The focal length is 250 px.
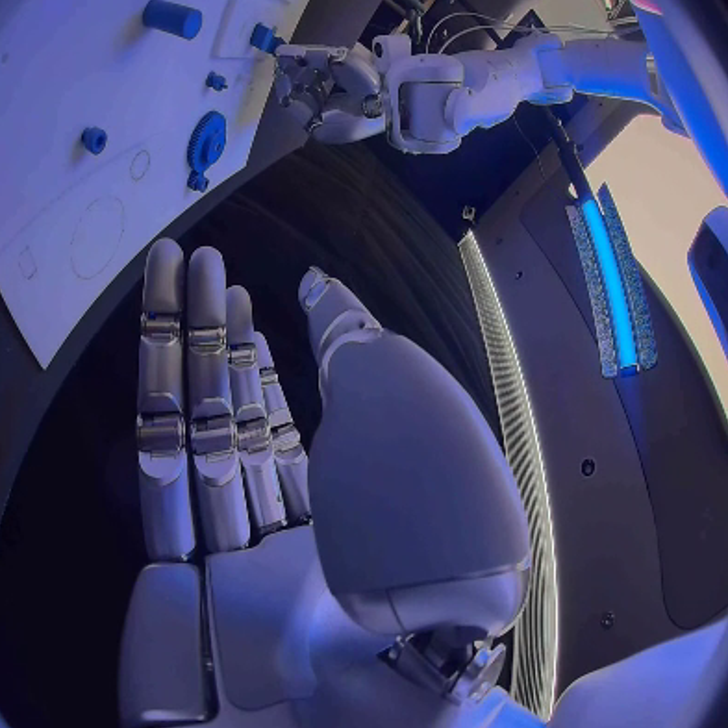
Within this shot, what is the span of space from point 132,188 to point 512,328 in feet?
7.239

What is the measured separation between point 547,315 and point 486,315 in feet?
2.069

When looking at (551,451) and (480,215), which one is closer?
(551,451)

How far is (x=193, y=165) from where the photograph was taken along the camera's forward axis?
205 millimetres

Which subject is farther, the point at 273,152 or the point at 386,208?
the point at 386,208

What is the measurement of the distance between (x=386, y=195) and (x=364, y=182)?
10.68 inches

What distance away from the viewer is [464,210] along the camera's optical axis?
9.120 feet

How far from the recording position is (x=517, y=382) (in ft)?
5.217

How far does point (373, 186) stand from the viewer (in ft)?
5.814

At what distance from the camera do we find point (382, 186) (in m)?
1.924

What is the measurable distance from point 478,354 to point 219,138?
1.977 meters

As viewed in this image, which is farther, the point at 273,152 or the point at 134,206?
the point at 273,152

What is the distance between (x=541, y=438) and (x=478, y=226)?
229.7 cm

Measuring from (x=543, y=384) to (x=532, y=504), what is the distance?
62.7 cm

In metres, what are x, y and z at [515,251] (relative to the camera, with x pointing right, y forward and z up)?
(1.459, 2.081, 0.860)

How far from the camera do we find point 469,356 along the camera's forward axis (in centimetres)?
169.1

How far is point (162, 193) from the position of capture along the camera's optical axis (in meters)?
0.188

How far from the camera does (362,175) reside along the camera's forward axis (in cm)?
171.5

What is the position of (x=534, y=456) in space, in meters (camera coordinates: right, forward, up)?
(1.022, 1.265, -0.420)

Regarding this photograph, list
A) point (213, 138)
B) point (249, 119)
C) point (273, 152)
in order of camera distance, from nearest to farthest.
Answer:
1. point (213, 138)
2. point (249, 119)
3. point (273, 152)

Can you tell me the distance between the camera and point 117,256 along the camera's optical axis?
0.530 feet

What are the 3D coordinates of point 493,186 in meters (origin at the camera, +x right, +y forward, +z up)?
(1.561, 2.492, 1.666)

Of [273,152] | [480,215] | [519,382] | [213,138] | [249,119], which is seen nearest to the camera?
[213,138]
